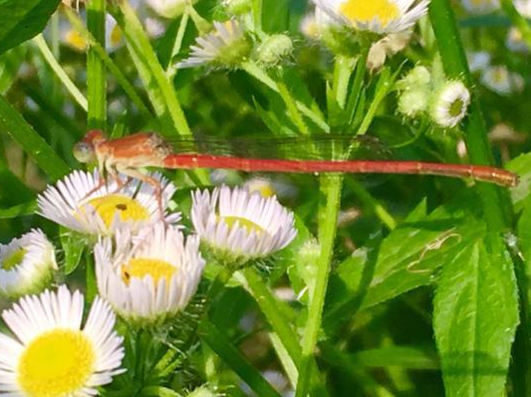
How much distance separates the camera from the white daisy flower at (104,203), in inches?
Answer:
5.7
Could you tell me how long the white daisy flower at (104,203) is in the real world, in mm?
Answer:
12
